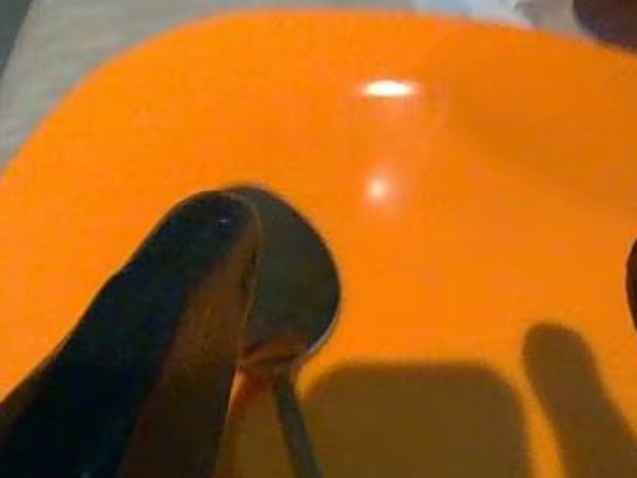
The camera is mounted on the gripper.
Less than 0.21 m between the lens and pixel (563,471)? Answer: Yes
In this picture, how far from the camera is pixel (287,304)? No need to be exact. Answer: 0.18 m
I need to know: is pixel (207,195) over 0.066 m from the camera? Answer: Yes
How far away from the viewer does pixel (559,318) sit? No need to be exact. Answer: 0.17 m
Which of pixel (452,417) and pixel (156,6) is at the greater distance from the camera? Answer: Pixel (156,6)
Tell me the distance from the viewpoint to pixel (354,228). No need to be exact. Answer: 0.20 m
